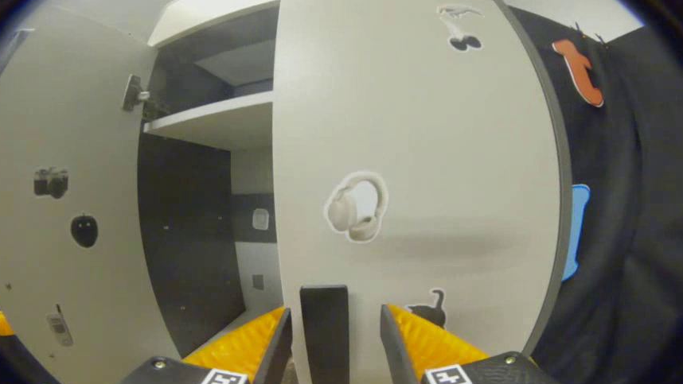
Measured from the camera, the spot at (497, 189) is 7.0 inches away.
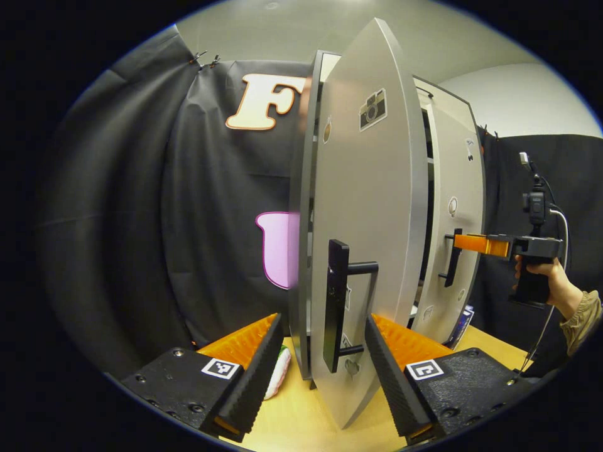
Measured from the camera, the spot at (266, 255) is 25.6 inches away.
